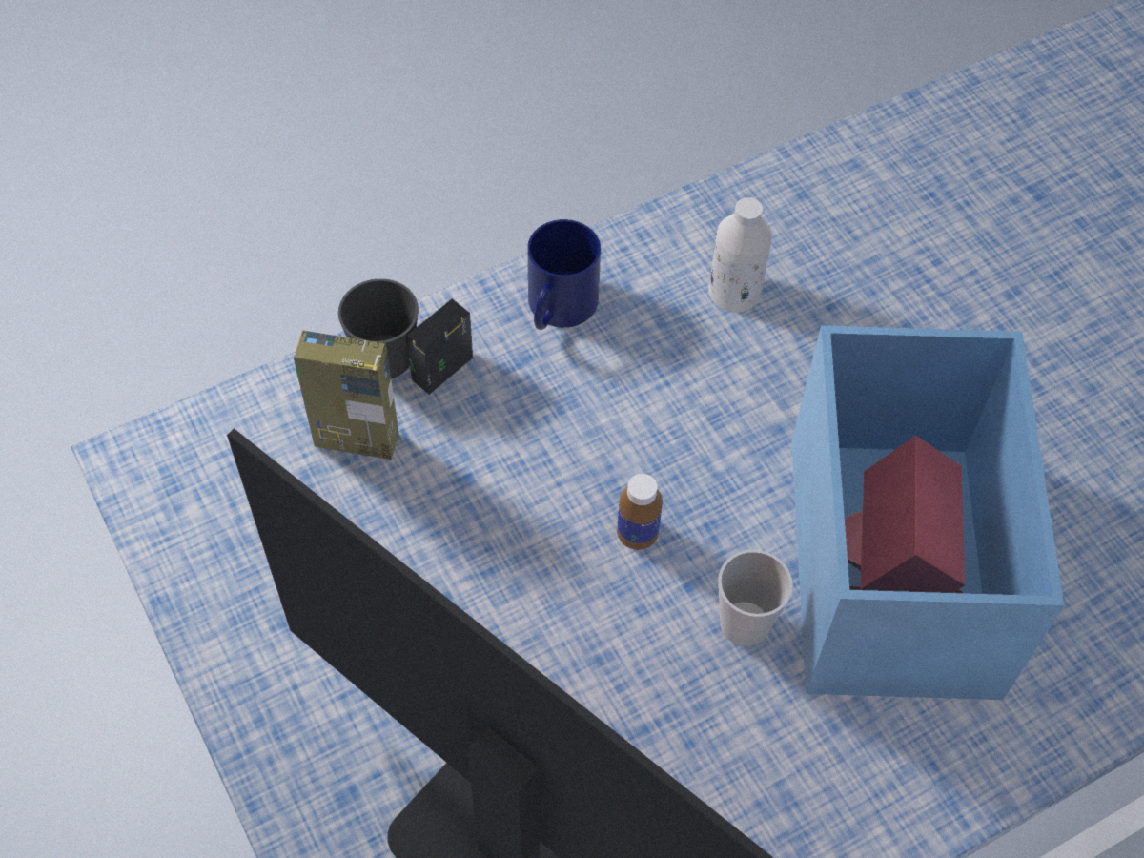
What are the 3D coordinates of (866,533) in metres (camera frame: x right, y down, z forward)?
(0.295, 0.105, 1.581)

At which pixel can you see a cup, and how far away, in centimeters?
[752,593], 162.9 centimeters

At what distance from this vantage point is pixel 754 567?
1.594 meters

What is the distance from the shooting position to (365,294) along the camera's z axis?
176.0 cm

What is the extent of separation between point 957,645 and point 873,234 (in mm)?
611

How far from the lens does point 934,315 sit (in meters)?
1.849

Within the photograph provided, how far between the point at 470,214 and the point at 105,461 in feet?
4.977

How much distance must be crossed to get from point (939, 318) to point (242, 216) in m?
1.700

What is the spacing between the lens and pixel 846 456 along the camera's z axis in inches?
68.54

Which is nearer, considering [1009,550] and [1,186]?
[1009,550]

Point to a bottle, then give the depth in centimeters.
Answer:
[640, 513], 161.8 centimeters

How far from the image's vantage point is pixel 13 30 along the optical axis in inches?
133.33

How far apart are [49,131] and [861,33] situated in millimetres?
1728

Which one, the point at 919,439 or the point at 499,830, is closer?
the point at 499,830

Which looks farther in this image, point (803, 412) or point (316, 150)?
point (316, 150)

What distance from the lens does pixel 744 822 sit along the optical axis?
152.4cm

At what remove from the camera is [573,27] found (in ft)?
11.211

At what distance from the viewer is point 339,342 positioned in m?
1.603

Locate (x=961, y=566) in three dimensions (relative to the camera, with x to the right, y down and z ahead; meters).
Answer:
(0.376, 0.133, 1.523)
